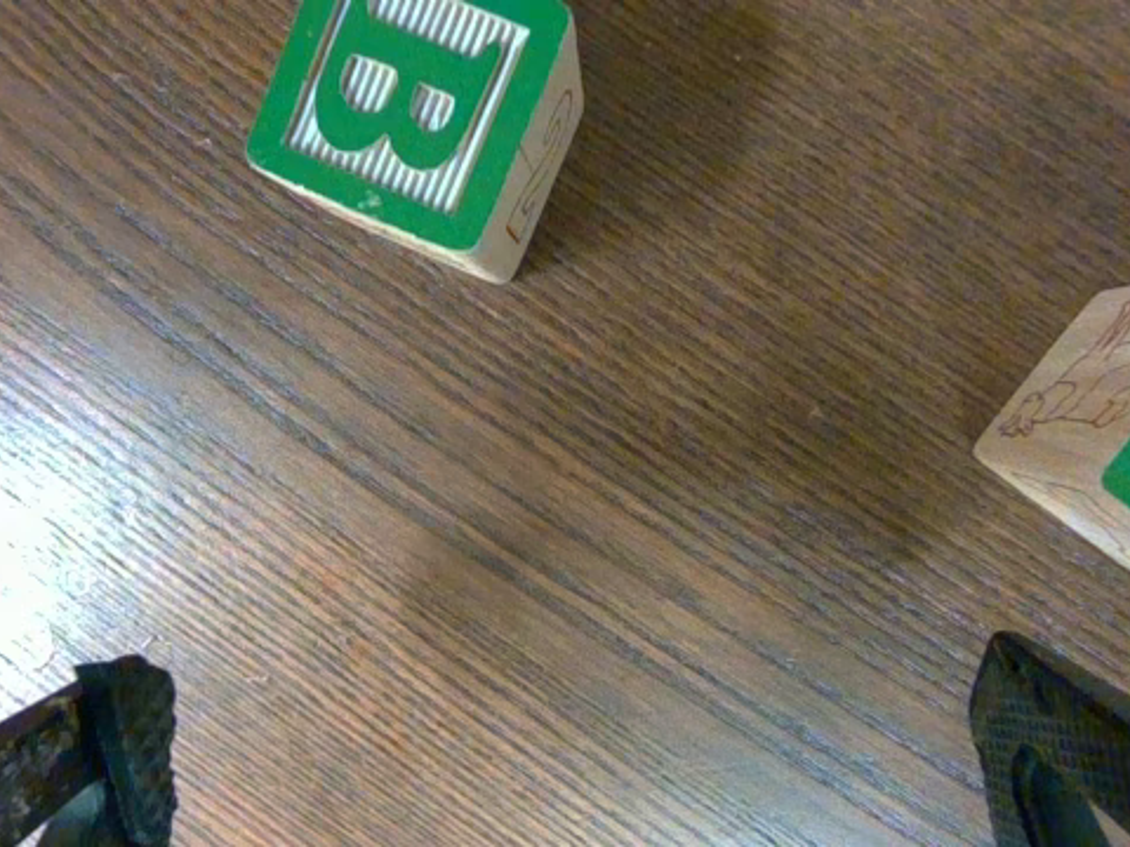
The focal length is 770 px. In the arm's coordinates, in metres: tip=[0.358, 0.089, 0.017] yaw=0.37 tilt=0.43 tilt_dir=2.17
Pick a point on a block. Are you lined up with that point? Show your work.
Block: pixel (424, 104)
Going straight down, the gripper lands at: (561, 635)
Offset right in the image ≈ -0.014 m
Offset up in the image ≈ 0.070 m
Image right, in the arm's axes = (cos(yaw), sin(yaw)) = (cos(0.37), sin(0.37)) = (0.932, 0.362)
Image up, in the arm's axes = (-sin(yaw), cos(yaw)) = (-0.362, 0.932)
Move = offset right · image right + offset up · image up = -0.014 · (0.932, 0.362) + 0.070 · (-0.362, 0.932) = (-0.038, 0.060) m
Target = tip + move = (0.358, 0.089) + (-0.038, 0.060) = (0.320, 0.149) m
Distance to move = √((-0.038)² + 0.060²) = 0.071 m
Lined up (within 0.02 m)? 0.071 ≥ 0.02, so no
